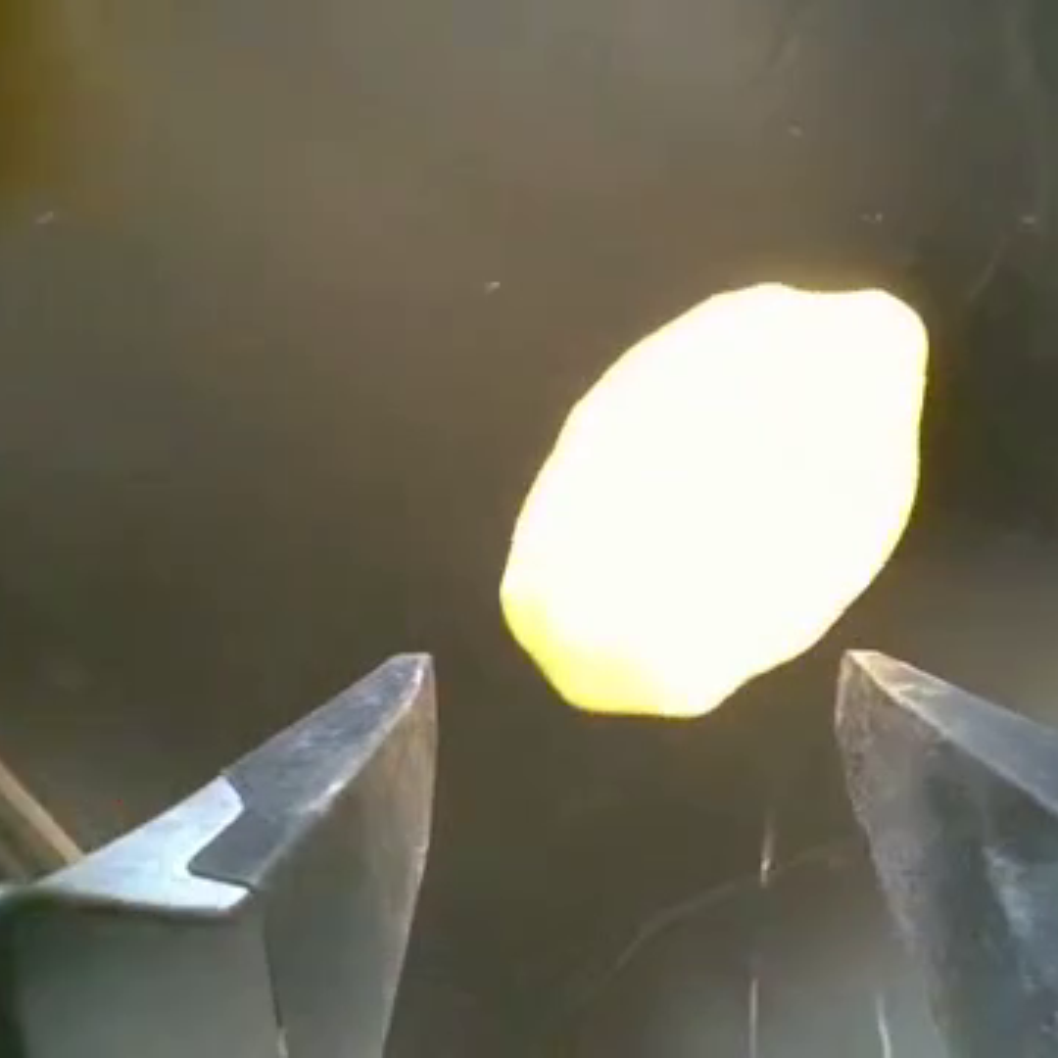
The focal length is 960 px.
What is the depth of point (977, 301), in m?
0.143
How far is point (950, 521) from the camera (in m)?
0.153
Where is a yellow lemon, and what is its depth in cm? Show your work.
Position in the image: (715, 504)
Opposite edges: (540, 675), (910, 306)
Size in the image = √((910 − 540)² + (675 − 306)²) = 523 px
Actual size ≈ 7.7 cm
Depth = focal length × actual size / size in the image = 960 × 7.7 / 523 = 14.1 cm
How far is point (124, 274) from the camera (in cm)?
19.4
